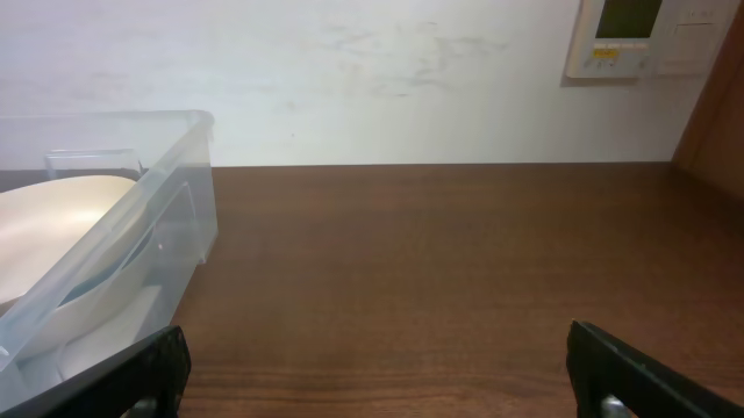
**is the container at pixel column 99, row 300 on the gripper's right side
(yes/no)**
No

**remaining gripper advance to the container? Give it in cm.**
~10.2 cm

